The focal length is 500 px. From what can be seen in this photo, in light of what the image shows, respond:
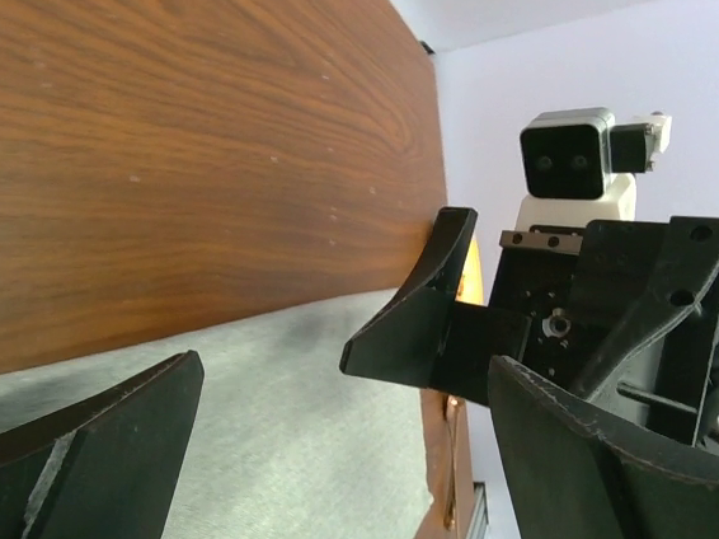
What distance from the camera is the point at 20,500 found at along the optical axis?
71 mm

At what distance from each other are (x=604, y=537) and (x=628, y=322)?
0.118 m

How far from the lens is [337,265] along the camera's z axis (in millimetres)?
367

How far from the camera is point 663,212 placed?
2.341 ft

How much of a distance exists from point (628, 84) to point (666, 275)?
66.2cm

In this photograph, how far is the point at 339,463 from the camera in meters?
0.336

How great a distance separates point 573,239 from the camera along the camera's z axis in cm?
24.6

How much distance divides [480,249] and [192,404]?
726mm

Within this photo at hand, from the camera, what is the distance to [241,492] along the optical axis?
23.5 cm

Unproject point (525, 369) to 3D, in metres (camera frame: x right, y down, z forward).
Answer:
(0.044, 0.026, 0.128)

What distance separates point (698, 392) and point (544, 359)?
6.9 centimetres

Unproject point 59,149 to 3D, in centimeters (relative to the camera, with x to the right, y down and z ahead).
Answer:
(-10.0, -4.0, 16.7)

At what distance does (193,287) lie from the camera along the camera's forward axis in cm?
22.1

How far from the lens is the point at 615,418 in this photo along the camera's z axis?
0.095m

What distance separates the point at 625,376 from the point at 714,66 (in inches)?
28.20

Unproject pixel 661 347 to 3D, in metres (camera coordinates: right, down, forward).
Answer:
(0.121, 0.031, 0.193)

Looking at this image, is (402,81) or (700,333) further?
(402,81)

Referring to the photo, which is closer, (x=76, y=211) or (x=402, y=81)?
(x=76, y=211)

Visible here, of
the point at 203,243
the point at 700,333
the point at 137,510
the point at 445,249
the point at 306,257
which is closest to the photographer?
the point at 137,510

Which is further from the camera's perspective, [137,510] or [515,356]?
[515,356]

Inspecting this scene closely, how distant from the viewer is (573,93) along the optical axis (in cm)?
75.4

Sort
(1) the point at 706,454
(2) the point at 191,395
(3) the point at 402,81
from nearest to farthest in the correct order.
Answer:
(1) the point at 706,454
(2) the point at 191,395
(3) the point at 402,81

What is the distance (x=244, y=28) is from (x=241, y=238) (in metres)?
0.120
